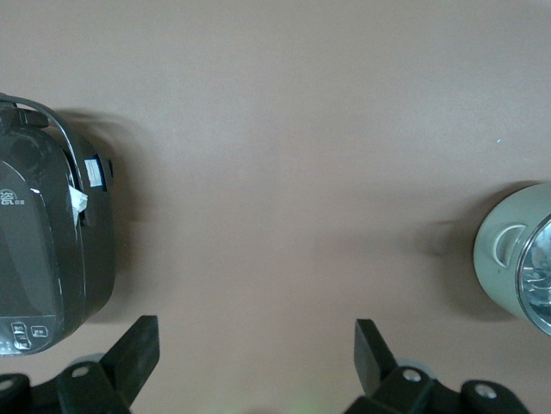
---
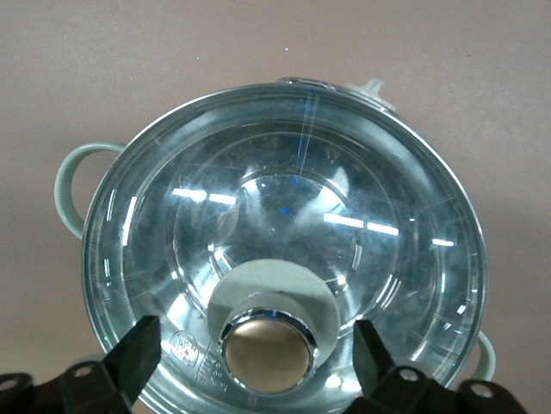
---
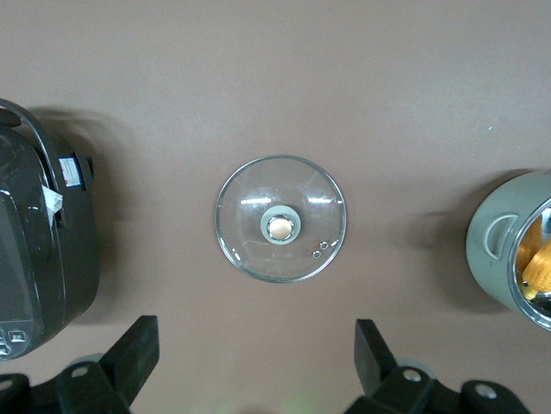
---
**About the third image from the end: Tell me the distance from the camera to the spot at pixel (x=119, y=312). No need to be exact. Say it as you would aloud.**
twenty-seven inches

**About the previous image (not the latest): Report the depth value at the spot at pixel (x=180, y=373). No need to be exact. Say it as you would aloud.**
nine inches

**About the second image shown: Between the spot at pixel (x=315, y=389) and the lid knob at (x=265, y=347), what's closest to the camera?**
the lid knob at (x=265, y=347)

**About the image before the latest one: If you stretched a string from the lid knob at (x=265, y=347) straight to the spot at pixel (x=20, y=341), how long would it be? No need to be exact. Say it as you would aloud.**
sixteen inches

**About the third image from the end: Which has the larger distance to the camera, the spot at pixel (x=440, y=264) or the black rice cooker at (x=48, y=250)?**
the spot at pixel (x=440, y=264)

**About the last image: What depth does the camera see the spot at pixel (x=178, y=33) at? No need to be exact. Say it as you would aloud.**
twenty-two inches

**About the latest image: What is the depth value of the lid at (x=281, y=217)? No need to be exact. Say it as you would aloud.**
twenty-two inches

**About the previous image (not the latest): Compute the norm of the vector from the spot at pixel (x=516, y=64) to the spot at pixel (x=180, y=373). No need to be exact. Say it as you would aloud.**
fourteen inches

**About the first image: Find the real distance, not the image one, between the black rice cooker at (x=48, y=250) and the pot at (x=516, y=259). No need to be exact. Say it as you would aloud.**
twenty-seven inches

